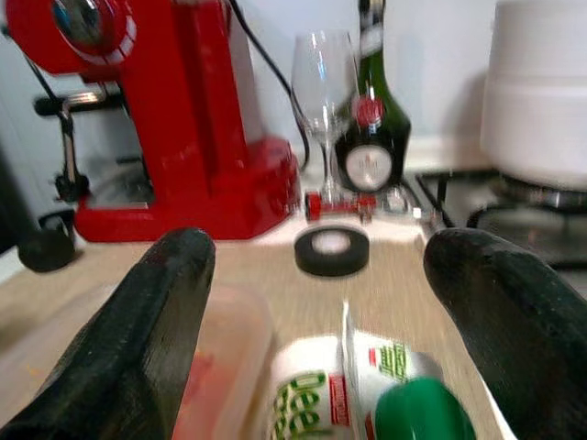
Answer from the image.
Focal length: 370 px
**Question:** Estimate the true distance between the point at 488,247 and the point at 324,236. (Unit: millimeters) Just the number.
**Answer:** 294

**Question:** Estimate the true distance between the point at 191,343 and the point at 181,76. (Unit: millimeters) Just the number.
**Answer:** 319

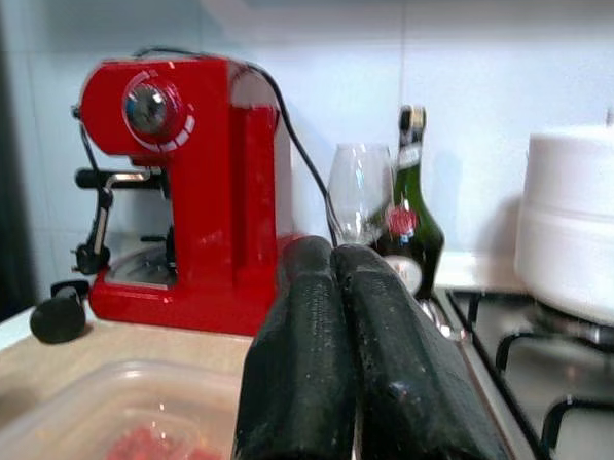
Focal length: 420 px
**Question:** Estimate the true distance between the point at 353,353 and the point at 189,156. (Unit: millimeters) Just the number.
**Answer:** 379

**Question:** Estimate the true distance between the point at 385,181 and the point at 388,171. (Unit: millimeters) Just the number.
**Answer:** 12

